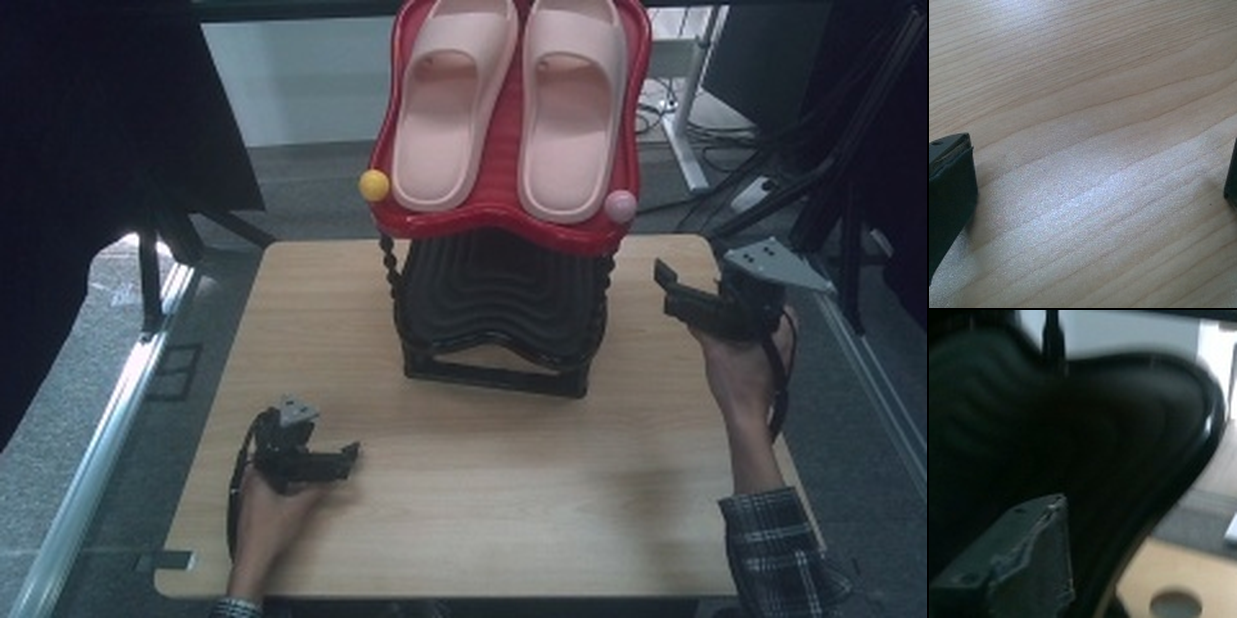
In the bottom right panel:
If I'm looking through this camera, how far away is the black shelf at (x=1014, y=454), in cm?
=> About 30.8 cm.
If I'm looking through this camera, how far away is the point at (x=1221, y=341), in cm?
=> About 165.7 cm.
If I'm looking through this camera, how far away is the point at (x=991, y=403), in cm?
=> About 34.3 cm.
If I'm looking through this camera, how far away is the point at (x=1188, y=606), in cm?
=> About 40.0 cm.
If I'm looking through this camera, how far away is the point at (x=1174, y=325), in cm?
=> About 160.1 cm.
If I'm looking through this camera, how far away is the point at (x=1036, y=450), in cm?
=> About 30.2 cm.
